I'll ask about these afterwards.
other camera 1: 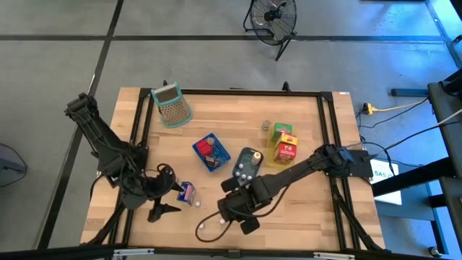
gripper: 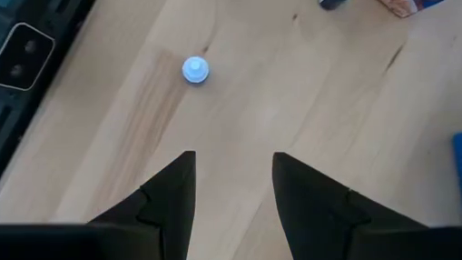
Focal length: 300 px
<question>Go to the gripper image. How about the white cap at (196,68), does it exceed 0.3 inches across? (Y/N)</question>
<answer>Y</answer>
